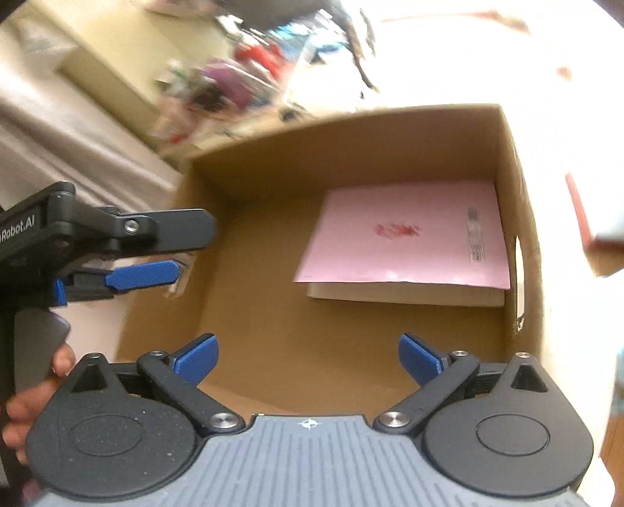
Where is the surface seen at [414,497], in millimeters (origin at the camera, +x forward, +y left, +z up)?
(35, -17, -38)

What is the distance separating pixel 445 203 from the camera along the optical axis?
0.880 feet

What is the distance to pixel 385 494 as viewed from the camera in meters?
0.037

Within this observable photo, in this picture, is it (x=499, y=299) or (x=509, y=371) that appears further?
(x=499, y=299)

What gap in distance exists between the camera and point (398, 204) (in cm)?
29.3

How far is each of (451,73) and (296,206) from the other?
4.531 feet

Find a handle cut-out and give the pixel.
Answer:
(518,268)

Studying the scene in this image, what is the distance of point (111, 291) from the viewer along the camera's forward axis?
0.687ft

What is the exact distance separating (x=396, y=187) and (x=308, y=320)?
0.174 meters

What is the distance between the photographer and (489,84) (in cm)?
98.2

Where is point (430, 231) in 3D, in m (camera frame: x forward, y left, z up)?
(0.260, -0.113, 0.035)

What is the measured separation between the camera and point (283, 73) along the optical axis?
73.2cm

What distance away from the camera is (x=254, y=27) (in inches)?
40.67

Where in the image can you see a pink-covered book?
(405, 233)

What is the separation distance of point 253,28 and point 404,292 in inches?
56.98

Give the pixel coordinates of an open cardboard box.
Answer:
(351, 140)

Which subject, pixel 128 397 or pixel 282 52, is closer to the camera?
pixel 128 397

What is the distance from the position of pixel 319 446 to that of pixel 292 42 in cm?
115.8

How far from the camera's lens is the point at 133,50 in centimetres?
78.9

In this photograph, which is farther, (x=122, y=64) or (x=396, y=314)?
(x=122, y=64)
